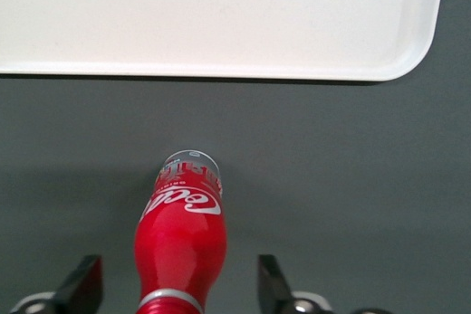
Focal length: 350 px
### How far must you still advance to be level with the tray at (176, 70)?
13.1 cm

### Checking: how far is the bottle from my camera right now?
14.6 cm

### Which way in the onboard image, up or down, gets the tool pointing at the tray?
up

